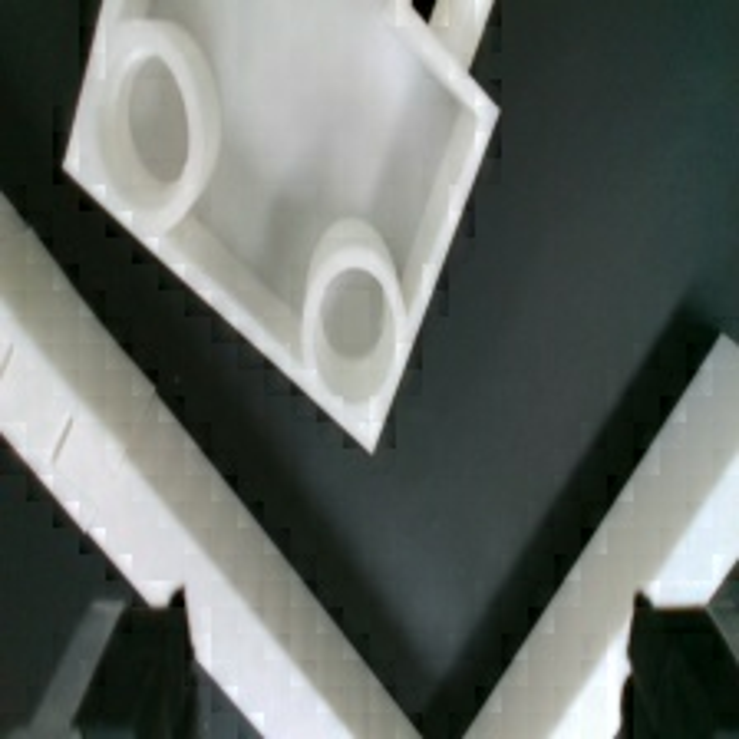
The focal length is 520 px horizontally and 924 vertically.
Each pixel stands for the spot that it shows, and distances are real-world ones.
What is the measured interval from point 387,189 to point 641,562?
122mm

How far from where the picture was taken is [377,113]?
177 millimetres

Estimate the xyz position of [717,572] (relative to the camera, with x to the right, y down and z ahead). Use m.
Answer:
(0.123, 0.042, 0.188)

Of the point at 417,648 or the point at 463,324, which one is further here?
the point at 417,648

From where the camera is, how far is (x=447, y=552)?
0.711 ft

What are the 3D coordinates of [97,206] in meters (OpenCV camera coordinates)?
(-0.095, -0.030, 0.180)

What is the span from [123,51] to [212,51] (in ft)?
0.101

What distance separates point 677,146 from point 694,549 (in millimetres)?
81

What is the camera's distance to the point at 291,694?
191 millimetres

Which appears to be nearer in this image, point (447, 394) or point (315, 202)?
point (315, 202)

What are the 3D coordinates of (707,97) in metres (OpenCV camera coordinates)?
(0.118, -0.053, 0.186)

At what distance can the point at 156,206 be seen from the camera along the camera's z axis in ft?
0.509

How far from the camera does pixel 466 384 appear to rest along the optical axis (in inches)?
7.95

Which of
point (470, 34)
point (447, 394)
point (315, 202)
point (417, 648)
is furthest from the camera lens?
point (417, 648)

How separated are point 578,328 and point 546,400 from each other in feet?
0.065

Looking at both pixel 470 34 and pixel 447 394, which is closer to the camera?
pixel 470 34

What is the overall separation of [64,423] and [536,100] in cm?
16.7

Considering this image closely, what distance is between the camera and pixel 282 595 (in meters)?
0.198

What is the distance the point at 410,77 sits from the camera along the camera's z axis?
17.6cm

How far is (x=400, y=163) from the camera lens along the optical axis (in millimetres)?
181

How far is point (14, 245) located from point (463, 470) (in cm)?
16.4

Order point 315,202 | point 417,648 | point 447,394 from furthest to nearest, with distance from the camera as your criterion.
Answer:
point 417,648, point 447,394, point 315,202

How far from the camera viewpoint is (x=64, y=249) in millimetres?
182
